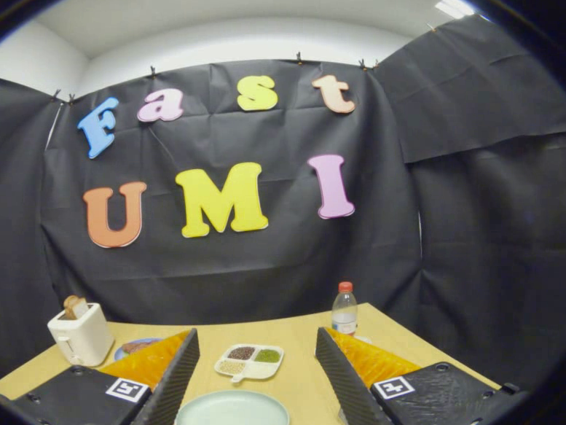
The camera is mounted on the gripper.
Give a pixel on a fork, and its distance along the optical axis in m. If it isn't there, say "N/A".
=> N/A
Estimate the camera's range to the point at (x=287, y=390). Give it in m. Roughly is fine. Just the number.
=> 0.35
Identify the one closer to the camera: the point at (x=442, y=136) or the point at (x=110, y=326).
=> point at (x=110, y=326)
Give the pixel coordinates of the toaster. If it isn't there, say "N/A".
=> (x=80, y=334)
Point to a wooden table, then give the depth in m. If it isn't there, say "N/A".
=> (x=315, y=400), 0.31 m
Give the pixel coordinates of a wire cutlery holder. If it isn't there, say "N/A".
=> N/A
